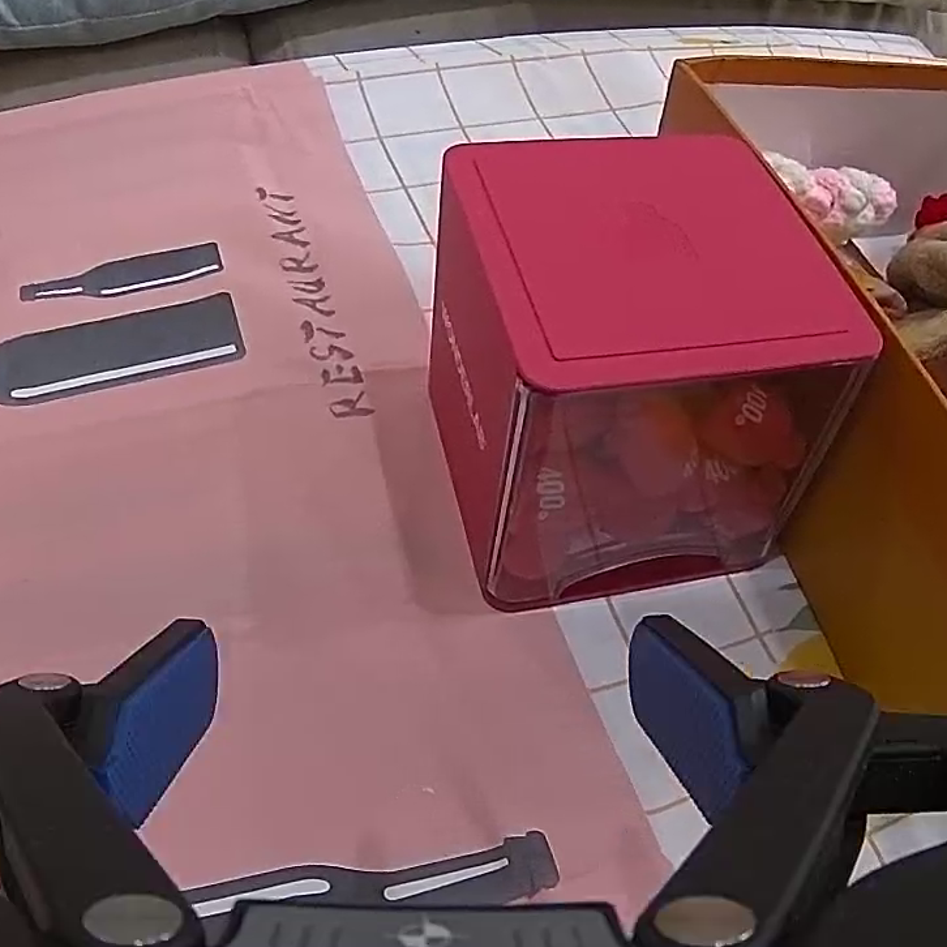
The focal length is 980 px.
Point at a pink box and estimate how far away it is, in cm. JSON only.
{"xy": [654, 355], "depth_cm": 26.4}
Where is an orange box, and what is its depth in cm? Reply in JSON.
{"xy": [929, 585], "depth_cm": 27.2}
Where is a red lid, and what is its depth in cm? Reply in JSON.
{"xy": [631, 261], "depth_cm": 28.8}
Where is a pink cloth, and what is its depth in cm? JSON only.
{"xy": [393, 727], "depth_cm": 30.7}
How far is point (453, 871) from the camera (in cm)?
27.4
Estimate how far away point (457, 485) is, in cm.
36.0
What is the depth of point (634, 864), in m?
0.277
